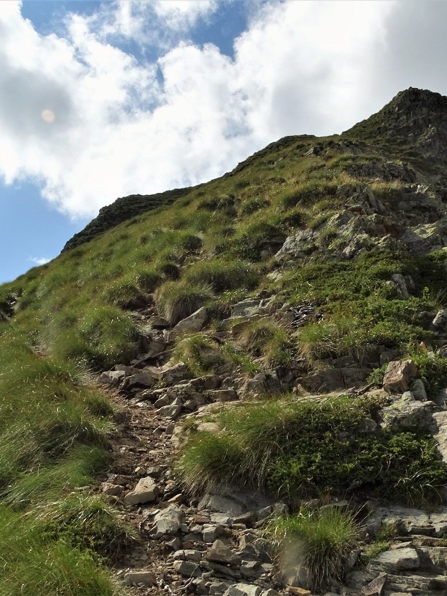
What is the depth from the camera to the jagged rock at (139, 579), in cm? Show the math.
Edge pixels: (122, 578), (156, 580)
Physical size across the line of sight ≈ 33.5 cm
Size in the image = √((156 - 122)² + (580 - 578)²) = 34 px
Focal length ≈ 460 px
Distance from the camera = focal length × physical size / size in the image = 460 × 33.5 / 34 = 453.2 cm
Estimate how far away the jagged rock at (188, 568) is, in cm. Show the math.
Edge pixels: (172, 566), (201, 571)
Physical size across the line of sight ≈ 31.2 cm
Size in the image = √((201 - 172)² + (571 - 566)²) = 29 px
Distance from the camera = focal length × physical size / size in the image = 460 × 31.2 / 29 = 494.9 cm
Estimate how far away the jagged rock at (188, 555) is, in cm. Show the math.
Edge pixels: (171, 555), (202, 559)
Physical size across the line of sight ≈ 32.6 cm
Size in the image = √((202 - 171)² + (559 - 555)²) = 31 px
Distance from the camera = focal length × physical size / size in the image = 460 × 32.6 / 31 = 483.7 cm
